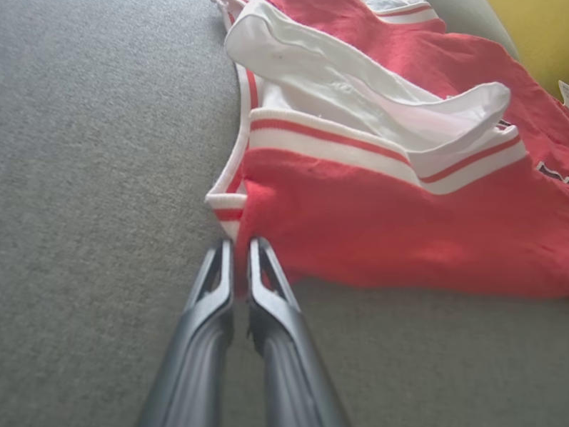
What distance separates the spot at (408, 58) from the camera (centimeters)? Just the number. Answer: 22.8
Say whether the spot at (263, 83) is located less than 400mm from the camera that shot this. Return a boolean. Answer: True
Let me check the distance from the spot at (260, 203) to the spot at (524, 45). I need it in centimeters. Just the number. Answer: 80.8
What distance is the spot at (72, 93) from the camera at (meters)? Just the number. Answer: 0.117
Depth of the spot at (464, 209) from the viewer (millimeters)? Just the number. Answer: 162
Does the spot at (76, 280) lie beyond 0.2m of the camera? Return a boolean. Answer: False
